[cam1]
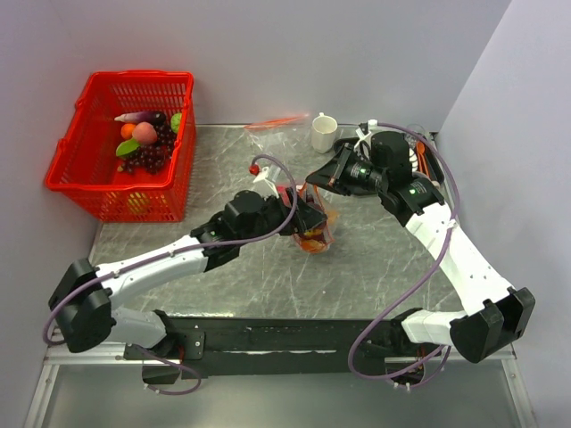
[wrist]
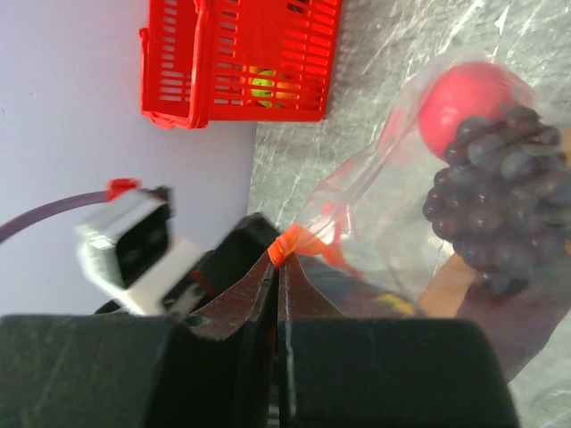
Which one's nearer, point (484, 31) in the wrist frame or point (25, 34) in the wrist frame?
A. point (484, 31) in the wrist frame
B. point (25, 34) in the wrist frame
A
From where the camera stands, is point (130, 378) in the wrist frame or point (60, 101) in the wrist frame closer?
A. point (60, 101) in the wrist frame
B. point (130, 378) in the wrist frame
B
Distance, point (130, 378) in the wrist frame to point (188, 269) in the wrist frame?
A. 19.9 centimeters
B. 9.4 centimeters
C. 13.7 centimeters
A
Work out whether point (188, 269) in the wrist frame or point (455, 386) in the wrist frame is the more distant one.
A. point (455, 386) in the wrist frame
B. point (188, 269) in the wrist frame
B
